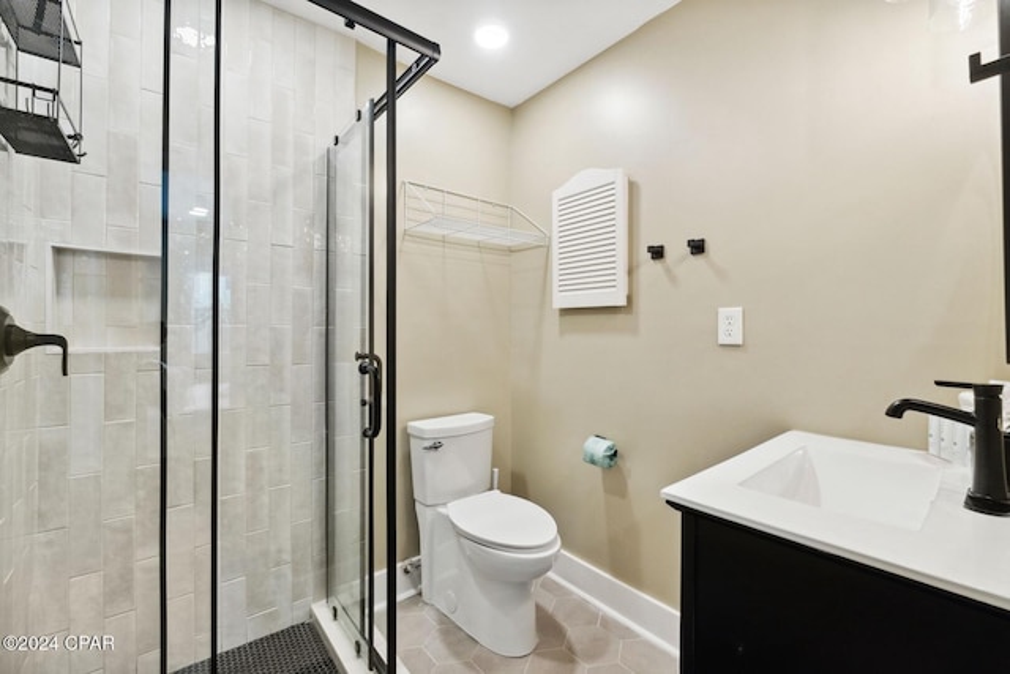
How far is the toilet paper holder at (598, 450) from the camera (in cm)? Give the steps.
Endpoints: (582, 451), (618, 451)
Physical size ~ 15.4 cm
Size in the image = 618 - 582 = 36 px
Focal length ~ 440 px
Distance from the camera = focal length * physical size / size in the image = 440 * 15.4 / 36 = 188.2 cm
